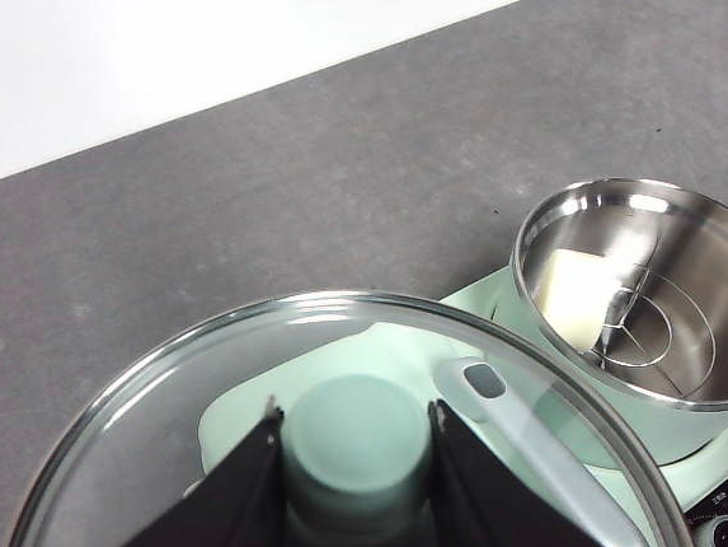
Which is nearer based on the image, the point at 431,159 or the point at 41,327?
the point at 41,327

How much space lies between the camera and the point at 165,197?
551mm

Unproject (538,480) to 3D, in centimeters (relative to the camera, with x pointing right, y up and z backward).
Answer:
(4.9, -5.8, -16.3)

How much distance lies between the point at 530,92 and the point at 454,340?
55.5 cm

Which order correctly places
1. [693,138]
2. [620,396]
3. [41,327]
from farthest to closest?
[693,138]
[41,327]
[620,396]

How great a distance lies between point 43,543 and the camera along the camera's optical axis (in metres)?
0.135

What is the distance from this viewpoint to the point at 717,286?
0.360 metres

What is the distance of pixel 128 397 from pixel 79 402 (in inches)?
12.04

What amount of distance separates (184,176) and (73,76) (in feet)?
0.418

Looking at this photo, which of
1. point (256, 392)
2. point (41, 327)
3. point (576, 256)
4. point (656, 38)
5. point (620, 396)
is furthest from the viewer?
point (656, 38)

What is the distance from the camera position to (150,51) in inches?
21.73

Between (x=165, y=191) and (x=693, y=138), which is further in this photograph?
(x=693, y=138)

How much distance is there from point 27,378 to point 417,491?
420mm

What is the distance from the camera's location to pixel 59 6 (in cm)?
48.0

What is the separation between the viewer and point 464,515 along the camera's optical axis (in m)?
0.088

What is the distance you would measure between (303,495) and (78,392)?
38.1cm

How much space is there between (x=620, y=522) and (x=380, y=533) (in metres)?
0.077

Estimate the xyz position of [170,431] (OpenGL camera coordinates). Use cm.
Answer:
(-5.4, -4.5, -16.2)

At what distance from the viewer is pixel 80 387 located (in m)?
0.427

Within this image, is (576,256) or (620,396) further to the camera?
(576,256)

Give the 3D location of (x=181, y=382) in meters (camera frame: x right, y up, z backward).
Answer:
(-0.053, -0.031, -0.165)

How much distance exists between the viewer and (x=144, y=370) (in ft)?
0.526

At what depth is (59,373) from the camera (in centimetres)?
43.3
